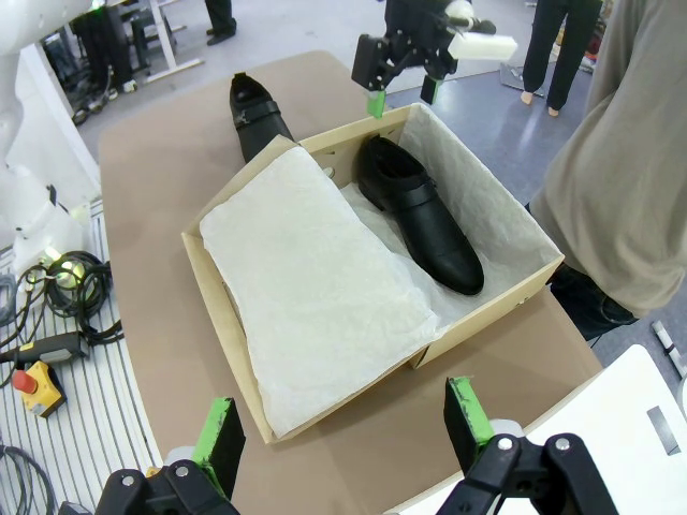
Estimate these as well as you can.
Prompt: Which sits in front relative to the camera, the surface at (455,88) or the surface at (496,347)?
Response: The surface at (496,347), by the look of it.

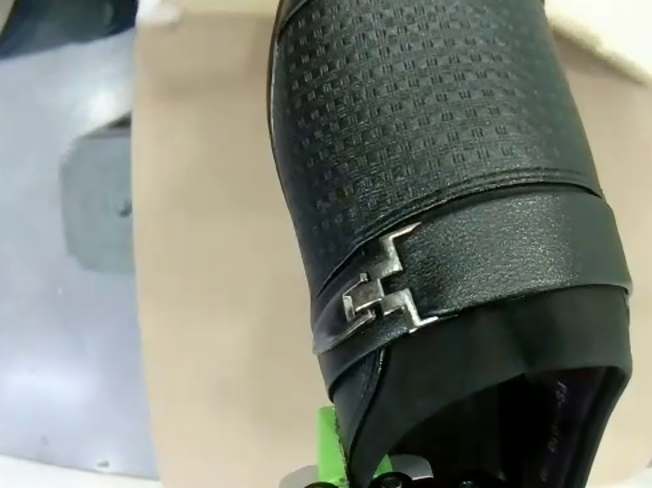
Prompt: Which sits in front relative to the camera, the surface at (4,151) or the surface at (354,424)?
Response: The surface at (354,424), by the look of it.

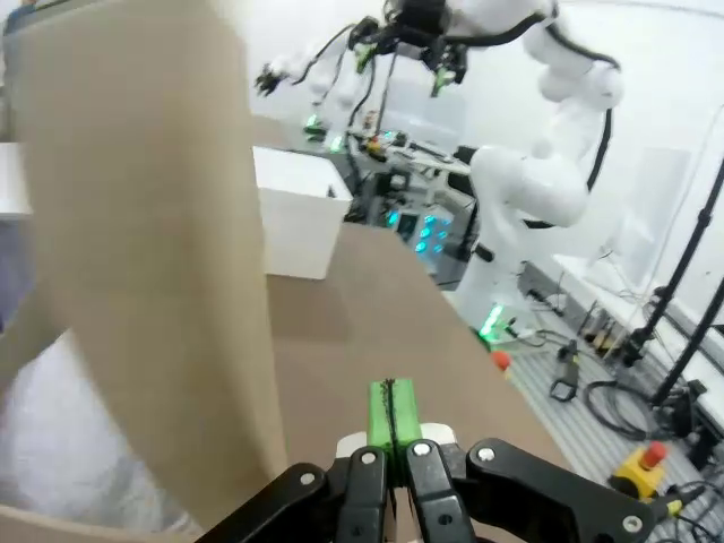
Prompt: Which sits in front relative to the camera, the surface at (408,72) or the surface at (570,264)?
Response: The surface at (570,264), by the look of it.

